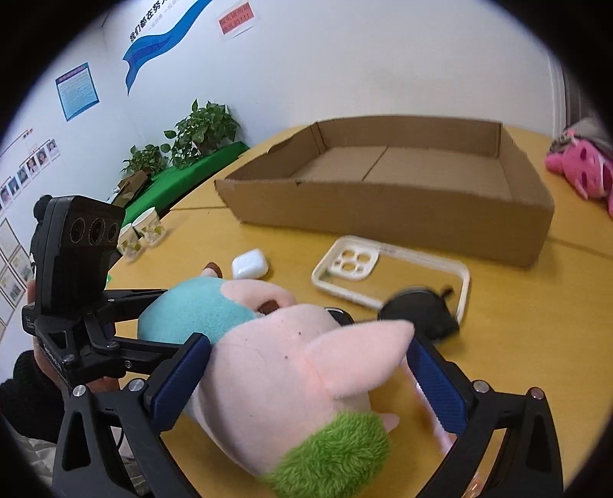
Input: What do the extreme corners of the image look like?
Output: Dark and blacked out
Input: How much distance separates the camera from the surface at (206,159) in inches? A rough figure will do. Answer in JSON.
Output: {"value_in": 44}
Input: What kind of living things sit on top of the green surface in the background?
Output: Plants
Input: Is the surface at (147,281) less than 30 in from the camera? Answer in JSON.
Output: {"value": true}
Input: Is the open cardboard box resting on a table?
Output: Yes, the open cardboard box is resting on a table.
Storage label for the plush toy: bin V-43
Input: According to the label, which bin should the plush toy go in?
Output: Bin V-43
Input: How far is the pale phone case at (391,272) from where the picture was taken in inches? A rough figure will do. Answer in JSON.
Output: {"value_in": 8}
